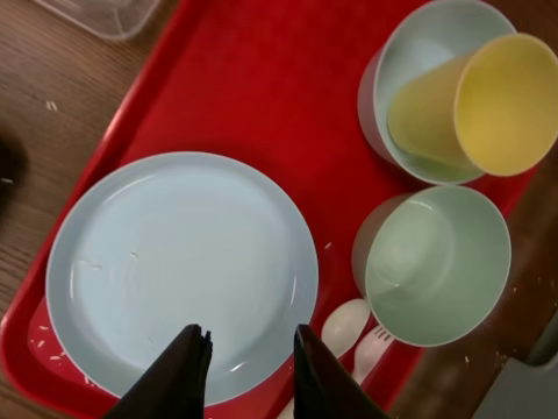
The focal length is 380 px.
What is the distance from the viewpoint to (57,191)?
0.25 meters

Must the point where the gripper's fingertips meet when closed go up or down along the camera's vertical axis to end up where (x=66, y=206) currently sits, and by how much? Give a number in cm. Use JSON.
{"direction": "up", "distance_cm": 3.6}

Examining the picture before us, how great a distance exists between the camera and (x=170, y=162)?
0.25 meters

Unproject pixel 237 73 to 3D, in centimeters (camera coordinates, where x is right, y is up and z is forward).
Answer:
(-3.0, 9.6, 26.6)

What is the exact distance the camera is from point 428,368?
0.35 meters

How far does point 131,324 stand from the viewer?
0.27 m

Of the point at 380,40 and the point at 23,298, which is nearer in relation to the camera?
the point at 23,298

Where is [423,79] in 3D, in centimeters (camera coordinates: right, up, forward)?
(9.5, 8.6, 25.6)

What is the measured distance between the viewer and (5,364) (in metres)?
0.24

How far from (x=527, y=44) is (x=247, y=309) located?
0.805 feet

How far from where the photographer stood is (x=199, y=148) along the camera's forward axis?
267 millimetres

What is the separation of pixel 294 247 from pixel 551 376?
0.843ft

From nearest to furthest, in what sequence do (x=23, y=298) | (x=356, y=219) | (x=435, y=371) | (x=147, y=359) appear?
(x=23, y=298), (x=147, y=359), (x=356, y=219), (x=435, y=371)

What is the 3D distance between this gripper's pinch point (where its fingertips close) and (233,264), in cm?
19.0

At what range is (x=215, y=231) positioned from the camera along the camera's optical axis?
0.28 meters

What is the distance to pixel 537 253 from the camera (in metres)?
0.37

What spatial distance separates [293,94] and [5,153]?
0.20m

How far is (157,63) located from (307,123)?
0.374 ft

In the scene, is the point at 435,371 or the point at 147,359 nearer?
the point at 147,359

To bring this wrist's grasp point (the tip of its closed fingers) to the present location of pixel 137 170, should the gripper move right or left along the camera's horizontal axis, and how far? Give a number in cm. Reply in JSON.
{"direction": "left", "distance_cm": 8.6}

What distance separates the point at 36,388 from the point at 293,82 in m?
0.28

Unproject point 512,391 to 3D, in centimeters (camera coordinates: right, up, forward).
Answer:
(21.4, -16.8, 36.0)

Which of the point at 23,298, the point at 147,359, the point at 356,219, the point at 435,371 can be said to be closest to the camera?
the point at 23,298

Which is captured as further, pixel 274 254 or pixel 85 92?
pixel 274 254

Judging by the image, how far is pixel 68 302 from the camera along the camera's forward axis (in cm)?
24.9

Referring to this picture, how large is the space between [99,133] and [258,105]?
0.11 m

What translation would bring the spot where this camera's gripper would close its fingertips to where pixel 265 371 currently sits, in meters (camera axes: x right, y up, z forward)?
(-0.003, -0.090, 0.194)
